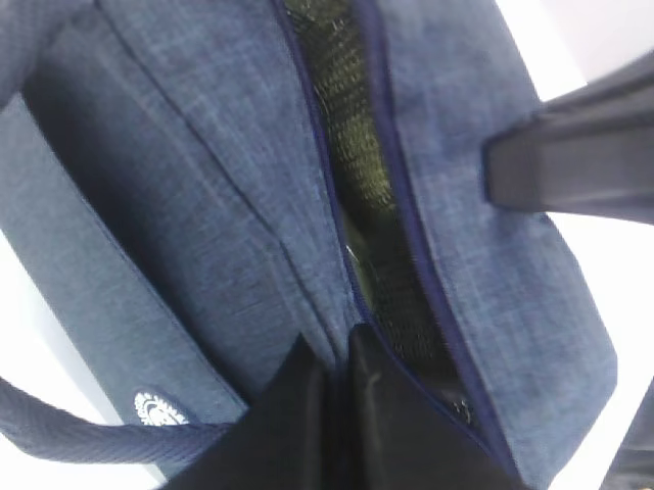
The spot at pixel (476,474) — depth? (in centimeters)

6.4 centimeters

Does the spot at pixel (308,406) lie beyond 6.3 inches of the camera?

no

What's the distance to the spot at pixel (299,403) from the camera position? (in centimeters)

8.3 centimeters

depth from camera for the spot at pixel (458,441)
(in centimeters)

7.3 centimeters

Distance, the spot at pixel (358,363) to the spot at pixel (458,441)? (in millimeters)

28 millimeters

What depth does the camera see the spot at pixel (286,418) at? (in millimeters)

79 millimeters

